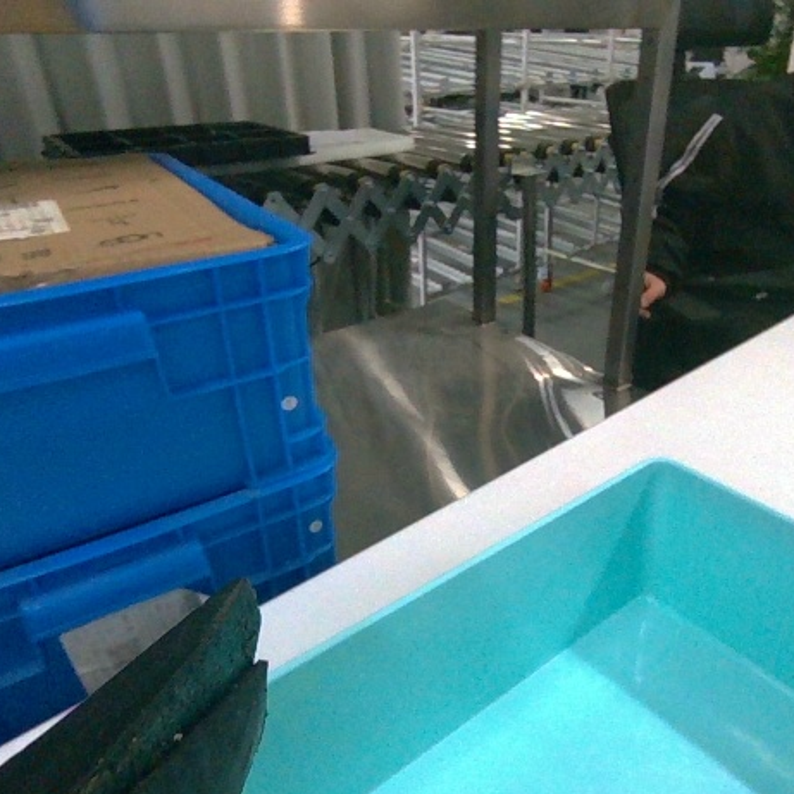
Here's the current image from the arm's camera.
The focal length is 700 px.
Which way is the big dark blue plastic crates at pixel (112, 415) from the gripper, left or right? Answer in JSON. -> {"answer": "left"}
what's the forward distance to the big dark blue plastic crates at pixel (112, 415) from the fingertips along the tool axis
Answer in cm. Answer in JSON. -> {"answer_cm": 27.3}
